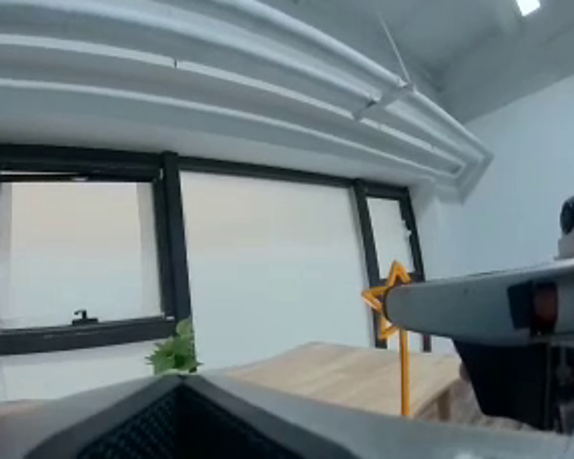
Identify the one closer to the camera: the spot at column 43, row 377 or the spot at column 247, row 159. the spot at column 43, row 377
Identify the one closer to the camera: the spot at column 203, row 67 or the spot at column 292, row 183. the spot at column 203, row 67
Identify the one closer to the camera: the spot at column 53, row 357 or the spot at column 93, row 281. the spot at column 53, row 357
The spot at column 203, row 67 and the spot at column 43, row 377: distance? 1.52 m
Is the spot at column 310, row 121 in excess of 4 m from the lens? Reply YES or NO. NO
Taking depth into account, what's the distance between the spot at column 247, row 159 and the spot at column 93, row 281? 1.08 m
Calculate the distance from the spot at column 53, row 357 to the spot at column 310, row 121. 1.87 m
